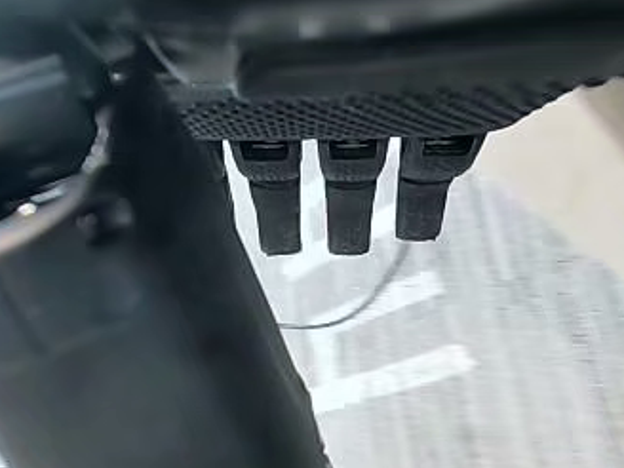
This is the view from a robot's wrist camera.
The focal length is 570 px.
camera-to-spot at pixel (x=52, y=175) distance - 5 cm.
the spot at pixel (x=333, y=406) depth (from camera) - 88 cm.
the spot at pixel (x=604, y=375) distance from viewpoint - 63 cm.
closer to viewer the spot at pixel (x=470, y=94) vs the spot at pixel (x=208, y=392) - The spot at pixel (x=208, y=392).
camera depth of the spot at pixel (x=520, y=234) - 75 cm.
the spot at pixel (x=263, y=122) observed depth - 9 cm.
